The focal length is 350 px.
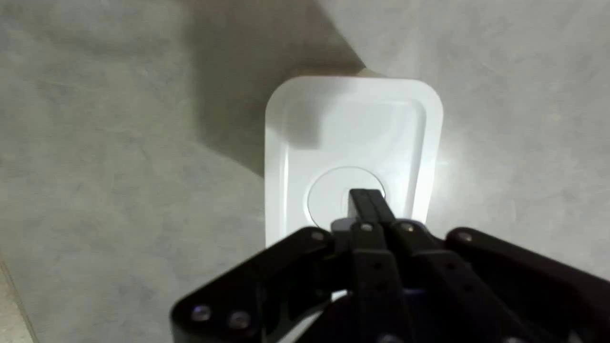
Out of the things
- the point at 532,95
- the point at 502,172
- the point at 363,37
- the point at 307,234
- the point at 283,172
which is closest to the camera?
the point at 307,234

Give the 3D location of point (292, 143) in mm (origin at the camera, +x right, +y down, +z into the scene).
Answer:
(-9, -18, 213)

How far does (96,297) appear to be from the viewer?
45.3 centimetres

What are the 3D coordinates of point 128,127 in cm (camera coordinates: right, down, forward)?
(-18.9, -4.9, 37.2)

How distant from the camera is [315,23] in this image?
1.109ft

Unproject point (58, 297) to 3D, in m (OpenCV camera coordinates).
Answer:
(-0.320, 0.160, 0.452)

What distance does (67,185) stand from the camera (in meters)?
0.396

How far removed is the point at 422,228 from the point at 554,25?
33.7cm

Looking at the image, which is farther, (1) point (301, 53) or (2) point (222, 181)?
(2) point (222, 181)

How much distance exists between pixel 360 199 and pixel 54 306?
49.3 centimetres

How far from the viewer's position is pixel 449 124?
0.376m

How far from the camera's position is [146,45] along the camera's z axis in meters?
0.342

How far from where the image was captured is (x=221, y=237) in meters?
0.424

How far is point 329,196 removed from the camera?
227 mm

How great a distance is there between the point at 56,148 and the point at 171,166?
0.123 metres

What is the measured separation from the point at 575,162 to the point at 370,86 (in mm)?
330

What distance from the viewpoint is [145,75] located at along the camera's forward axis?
353mm

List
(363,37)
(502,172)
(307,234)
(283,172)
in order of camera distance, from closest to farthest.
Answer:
(307,234) → (283,172) → (363,37) → (502,172)

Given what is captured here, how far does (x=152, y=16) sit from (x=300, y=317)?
1.076 feet

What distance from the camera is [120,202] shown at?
40.5 centimetres

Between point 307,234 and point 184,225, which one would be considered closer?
point 307,234

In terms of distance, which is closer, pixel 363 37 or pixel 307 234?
pixel 307 234

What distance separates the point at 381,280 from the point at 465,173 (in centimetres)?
34.7
